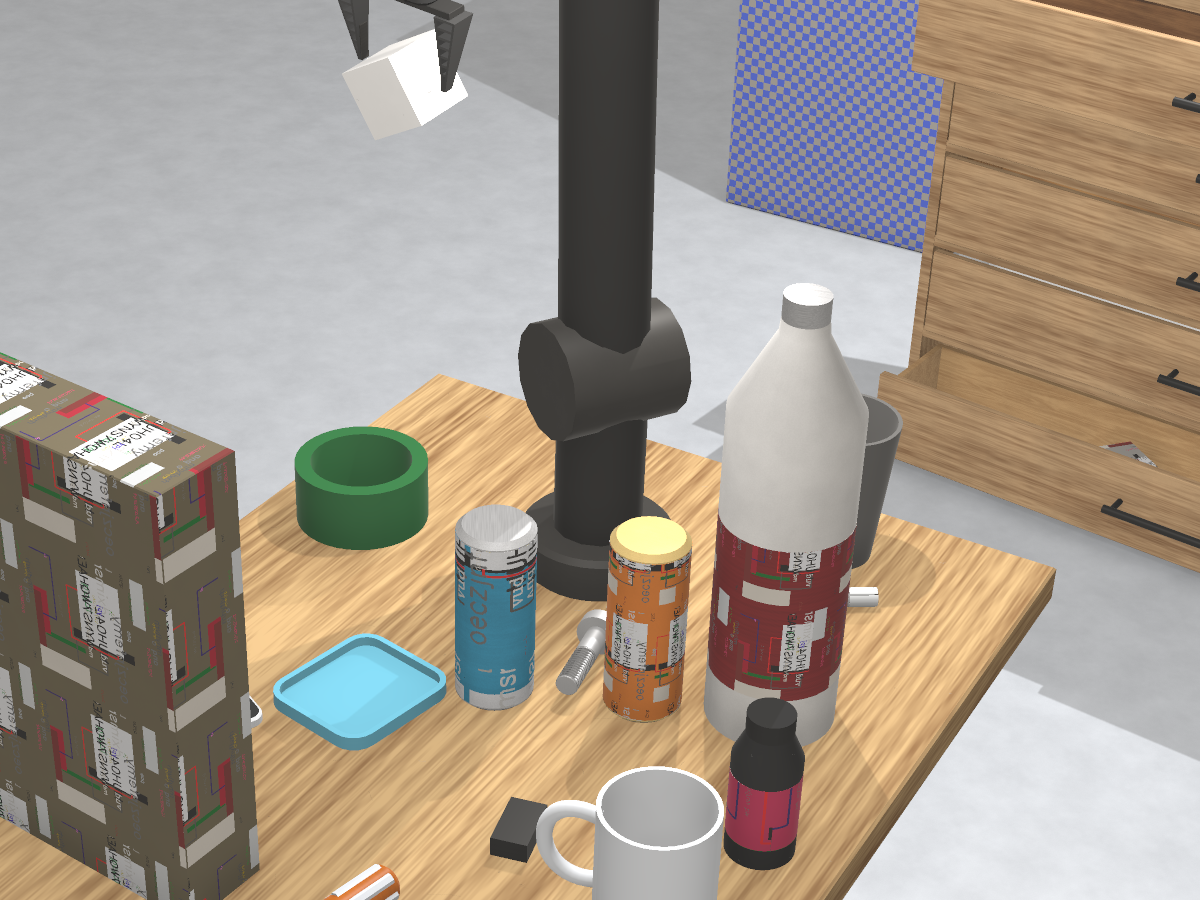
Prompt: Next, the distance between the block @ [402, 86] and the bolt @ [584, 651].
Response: 49 centimetres

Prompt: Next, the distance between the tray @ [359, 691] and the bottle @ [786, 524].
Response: 32 centimetres

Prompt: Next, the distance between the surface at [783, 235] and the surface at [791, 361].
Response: 229 centimetres

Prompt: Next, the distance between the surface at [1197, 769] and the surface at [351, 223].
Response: 172 centimetres

